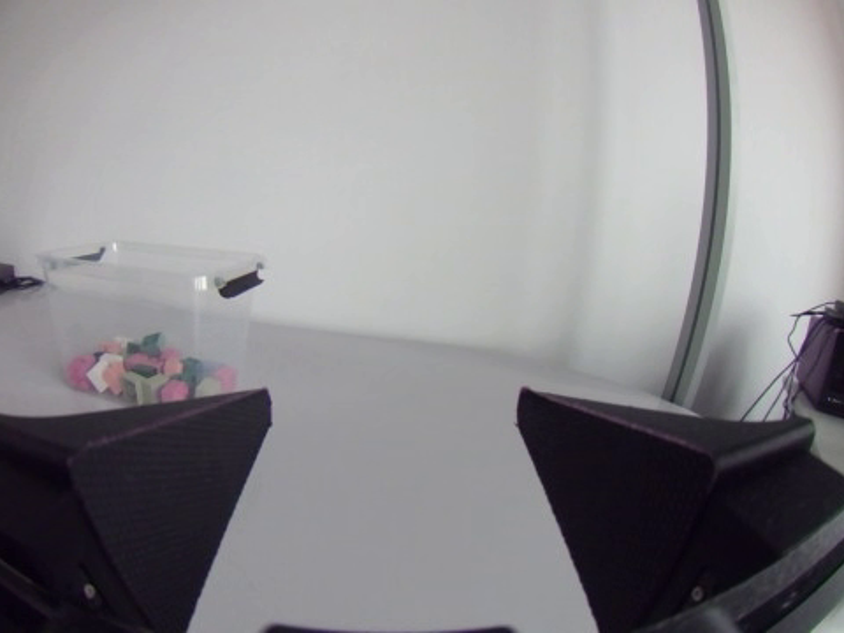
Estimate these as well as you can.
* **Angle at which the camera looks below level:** 14°
